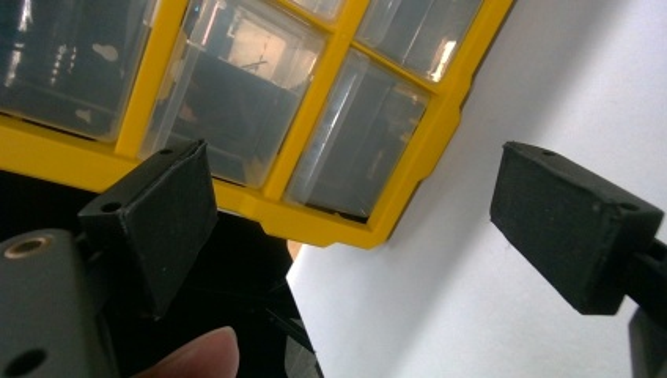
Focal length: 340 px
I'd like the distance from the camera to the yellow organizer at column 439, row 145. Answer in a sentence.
It's 26.7 centimetres away.

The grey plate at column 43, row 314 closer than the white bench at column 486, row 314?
Yes.

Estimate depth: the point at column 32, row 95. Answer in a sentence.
It's 18.0 centimetres away.

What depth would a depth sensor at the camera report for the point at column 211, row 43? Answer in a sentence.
It's roughly 19.7 centimetres from the lens.

